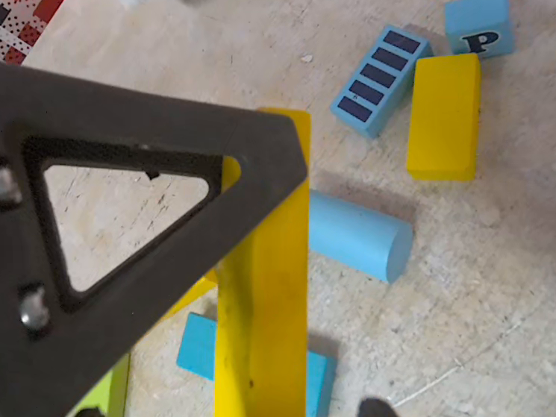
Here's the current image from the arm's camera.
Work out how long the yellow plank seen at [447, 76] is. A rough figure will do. Physically, the yellow plank seen at [447, 76] is about 63 millimeters in length.
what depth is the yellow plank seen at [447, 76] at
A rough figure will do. In this image, the depth of the yellow plank seen at [447, 76] is roughly 261 millimeters.
